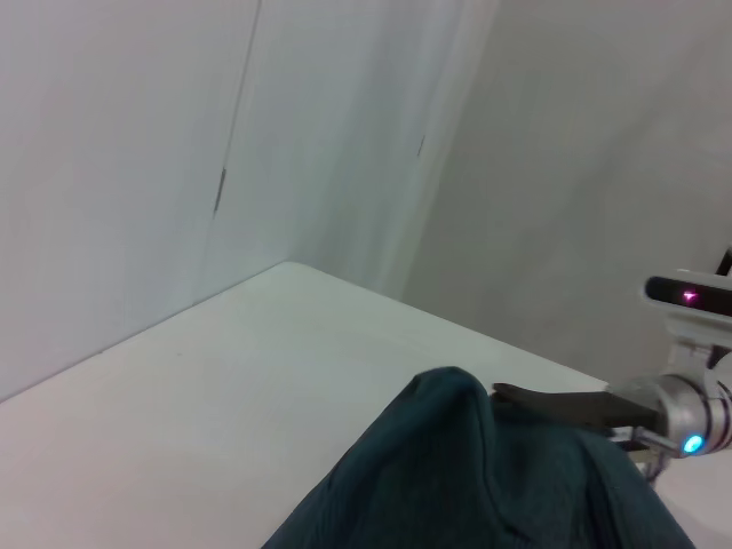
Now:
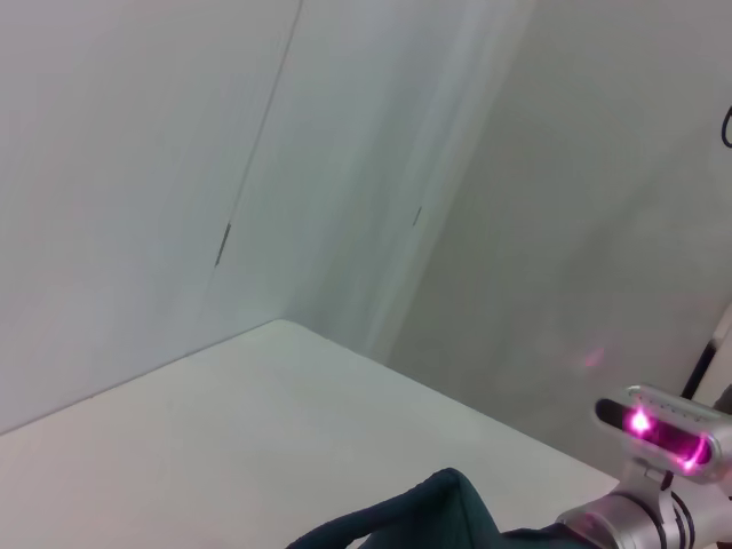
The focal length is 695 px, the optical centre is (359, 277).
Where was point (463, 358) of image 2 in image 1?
[477, 288]
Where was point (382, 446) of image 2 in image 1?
[396, 380]
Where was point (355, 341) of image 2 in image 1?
[366, 279]
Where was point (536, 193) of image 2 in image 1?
[542, 114]
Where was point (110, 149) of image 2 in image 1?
[88, 98]
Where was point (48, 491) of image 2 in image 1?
[65, 446]
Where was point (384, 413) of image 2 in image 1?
[397, 348]
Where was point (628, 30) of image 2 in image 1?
out of view
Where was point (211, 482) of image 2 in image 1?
[226, 426]
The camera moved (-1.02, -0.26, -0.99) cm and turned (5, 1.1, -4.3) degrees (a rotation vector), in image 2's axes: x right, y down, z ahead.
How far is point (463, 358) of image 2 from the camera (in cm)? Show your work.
Same point in image 1: (477, 288)
Lens distortion: small
Corrected for the turn = (477, 288) rotated by (-5, -1.1, 4.3) degrees = (461, 357)
Parallax in x = 461 − 463 = -2 px, too small to triangulate
Estimated depth ≈ 181.7 cm
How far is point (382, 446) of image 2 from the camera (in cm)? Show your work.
Same point in image 1: (396, 380)
Lens distortion: small
Corrected for the turn = (396, 380) rotated by (-5, -1.1, 4.3) degrees = (373, 445)
Parallax in x = 373 − 382 = -9 px, too small to triangulate
Estimated depth ≈ 70.7 cm
